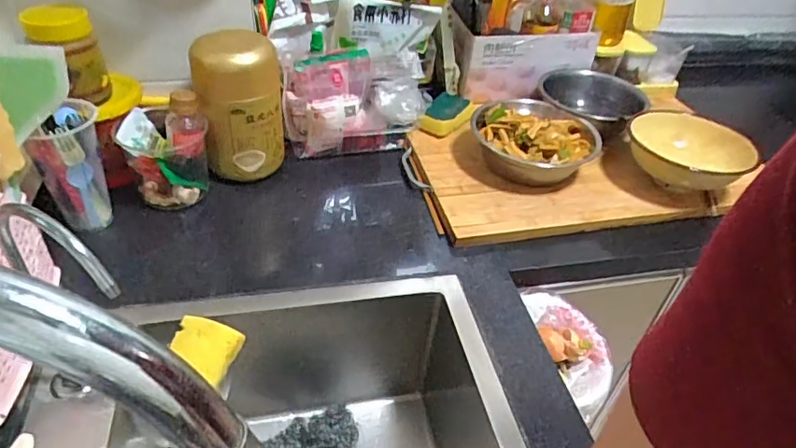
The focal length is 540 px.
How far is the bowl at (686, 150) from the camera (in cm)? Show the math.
Opposite edges: (628, 125), (755, 169)
Physical size ≈ 20.5 cm
Size in the image = √((755 − 628)² + (169 − 125)²) = 134 px
Depth = focal length × physical size ÷ size in the image = 540 × 20.5 ÷ 134 = 82.6 cm
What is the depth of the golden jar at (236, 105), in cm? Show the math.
Opposite edges: (232, 28), (245, 182)
Physical size ≈ 20.9 cm
Size in the image = √((245 − 232)² + (182 − 28)²) = 155 px
Depth = focal length × physical size ÷ size in the image = 540 × 20.9 ÷ 155 = 72.8 cm
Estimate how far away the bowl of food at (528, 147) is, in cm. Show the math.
Opposite edges: (473, 113), (588, 162)
Physical size ≈ 19.1 cm
Size in the image = √((588 − 473)² + (162 − 113)²) = 125 px
Depth = focal length × physical size ÷ size in the image = 540 × 19.1 ÷ 125 = 82.5 cm
